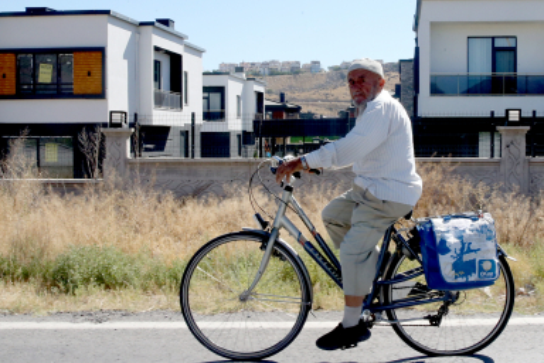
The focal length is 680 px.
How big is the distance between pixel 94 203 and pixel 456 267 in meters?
6.85

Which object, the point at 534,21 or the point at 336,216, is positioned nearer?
the point at 336,216

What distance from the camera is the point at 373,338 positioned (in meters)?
4.45

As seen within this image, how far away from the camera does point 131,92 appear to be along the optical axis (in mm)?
30436

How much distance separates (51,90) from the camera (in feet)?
94.0

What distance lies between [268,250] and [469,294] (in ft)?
5.93

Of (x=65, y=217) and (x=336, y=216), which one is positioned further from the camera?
(x=65, y=217)

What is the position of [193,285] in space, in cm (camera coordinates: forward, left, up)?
(424, 47, -63)

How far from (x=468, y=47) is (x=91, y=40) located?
49.3 ft

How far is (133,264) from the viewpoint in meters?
6.37

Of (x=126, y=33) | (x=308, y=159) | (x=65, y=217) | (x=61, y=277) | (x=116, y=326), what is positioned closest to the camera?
(x=308, y=159)

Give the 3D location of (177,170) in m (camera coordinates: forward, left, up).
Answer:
(13.33, 1.79, 0.21)

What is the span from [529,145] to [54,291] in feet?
44.1

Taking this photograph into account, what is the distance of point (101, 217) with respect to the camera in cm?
887

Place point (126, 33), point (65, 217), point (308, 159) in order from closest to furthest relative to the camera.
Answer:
point (308, 159)
point (65, 217)
point (126, 33)

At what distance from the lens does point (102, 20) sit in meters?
27.9

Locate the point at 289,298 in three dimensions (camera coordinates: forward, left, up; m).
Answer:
(4.13, -0.11, -0.70)

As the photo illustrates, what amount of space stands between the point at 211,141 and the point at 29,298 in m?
35.0

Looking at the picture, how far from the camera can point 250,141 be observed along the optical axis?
132 ft

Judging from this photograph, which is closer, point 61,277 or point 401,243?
point 401,243

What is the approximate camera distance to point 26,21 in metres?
28.4

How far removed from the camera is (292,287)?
411 cm

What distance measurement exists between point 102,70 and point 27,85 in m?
3.27
